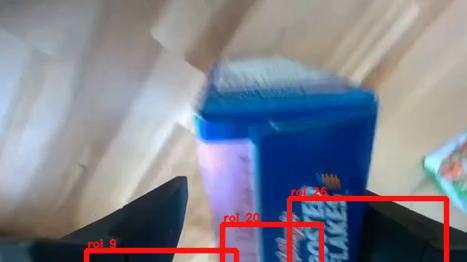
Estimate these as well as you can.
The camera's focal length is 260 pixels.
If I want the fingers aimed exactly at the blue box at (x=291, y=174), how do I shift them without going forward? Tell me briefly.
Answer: That's 3 millimeters to the right and 28 millimeters up.
